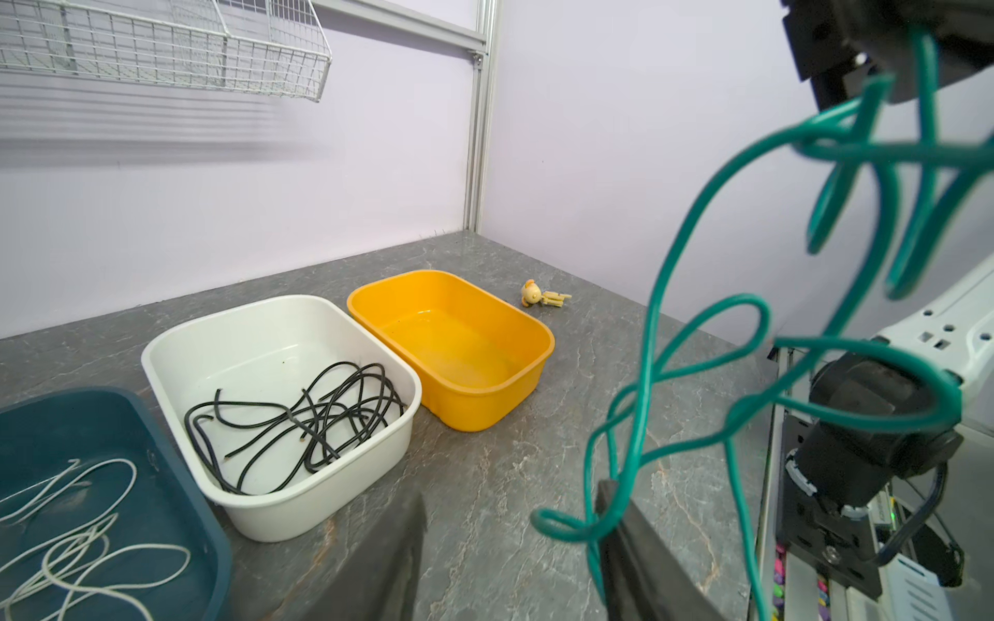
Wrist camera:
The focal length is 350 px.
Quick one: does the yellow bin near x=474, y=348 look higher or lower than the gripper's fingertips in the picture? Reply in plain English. In the picture, the yellow bin near x=474, y=348 appears higher than the gripper's fingertips.
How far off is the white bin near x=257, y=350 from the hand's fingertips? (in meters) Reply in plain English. Distance from the fingertips to the white bin near x=257, y=350: 0.417 m.
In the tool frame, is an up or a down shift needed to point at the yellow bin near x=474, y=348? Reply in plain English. For pointing at the yellow bin near x=474, y=348, the required vertical shift in the gripper's frame is down.
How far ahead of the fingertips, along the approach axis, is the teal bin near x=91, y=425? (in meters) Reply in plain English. In the pointing direction, the distance still to close between the jaws and the teal bin near x=91, y=425 is 0.146 m.
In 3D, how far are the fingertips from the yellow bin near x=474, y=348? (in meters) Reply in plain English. The gap from the gripper tips to the yellow bin near x=474, y=348 is around 0.390 m.
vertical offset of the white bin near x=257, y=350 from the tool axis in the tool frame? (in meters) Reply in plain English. The gripper's vertical error to the white bin near x=257, y=350, expressed in its own frame, is 0.135 m down.
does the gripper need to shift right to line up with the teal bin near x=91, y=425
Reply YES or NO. NO
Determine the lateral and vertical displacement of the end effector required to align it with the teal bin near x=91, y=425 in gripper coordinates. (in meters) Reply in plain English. Aligning the claw with the teal bin near x=91, y=425 in the end effector's frame takes 0.317 m left and 0.111 m down.
